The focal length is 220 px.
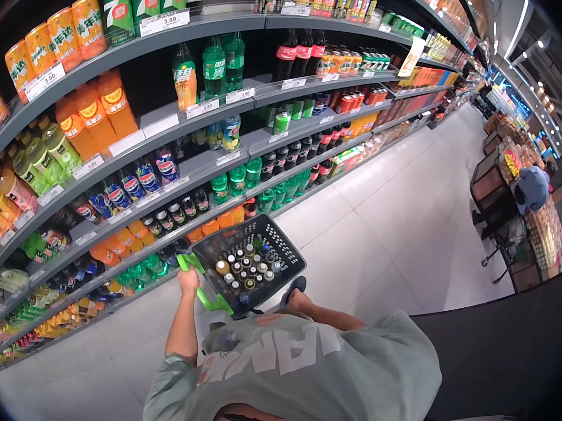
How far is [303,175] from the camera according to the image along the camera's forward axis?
1470 mm

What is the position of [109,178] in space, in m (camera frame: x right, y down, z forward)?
(-0.521, -0.099, 0.503)

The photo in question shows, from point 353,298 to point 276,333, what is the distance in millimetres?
1403

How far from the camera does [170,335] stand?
426 mm

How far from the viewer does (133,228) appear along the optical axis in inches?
30.53

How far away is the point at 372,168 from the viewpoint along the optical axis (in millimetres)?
2193

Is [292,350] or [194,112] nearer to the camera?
[292,350]

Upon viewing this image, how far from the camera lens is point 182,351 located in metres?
0.385

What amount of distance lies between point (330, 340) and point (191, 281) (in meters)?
0.473

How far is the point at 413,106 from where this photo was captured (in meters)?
1.780

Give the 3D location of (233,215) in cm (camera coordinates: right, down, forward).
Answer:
(-28.1, 3.2, 127.0)

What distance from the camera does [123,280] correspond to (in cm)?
99.9

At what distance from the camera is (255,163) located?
1037mm

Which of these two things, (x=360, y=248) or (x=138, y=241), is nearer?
(x=138, y=241)

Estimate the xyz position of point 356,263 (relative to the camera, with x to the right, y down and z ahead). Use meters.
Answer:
(0.619, 0.431, 1.658)

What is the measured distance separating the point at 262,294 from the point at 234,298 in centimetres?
18.8

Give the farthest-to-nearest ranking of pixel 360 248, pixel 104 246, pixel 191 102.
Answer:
pixel 360 248 > pixel 104 246 > pixel 191 102

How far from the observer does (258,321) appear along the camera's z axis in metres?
0.432

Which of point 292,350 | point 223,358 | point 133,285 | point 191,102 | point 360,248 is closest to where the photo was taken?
point 292,350

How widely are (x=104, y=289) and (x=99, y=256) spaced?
1.333 feet

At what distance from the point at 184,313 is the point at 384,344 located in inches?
19.36

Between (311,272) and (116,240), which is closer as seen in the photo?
(116,240)

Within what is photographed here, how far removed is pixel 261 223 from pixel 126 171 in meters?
0.797
